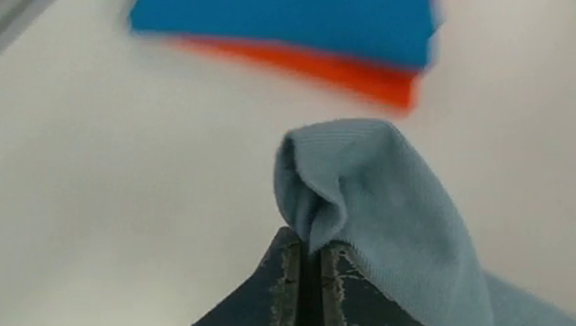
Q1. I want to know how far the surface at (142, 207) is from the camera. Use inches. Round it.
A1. approximately 16 inches

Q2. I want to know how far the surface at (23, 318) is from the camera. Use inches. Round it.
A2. approximately 14 inches

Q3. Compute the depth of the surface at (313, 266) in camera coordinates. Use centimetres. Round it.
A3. approximately 12 centimetres

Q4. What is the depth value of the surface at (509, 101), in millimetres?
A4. approximately 515 millimetres

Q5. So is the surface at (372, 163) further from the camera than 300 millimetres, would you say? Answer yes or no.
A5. no

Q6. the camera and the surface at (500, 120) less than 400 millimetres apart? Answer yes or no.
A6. no

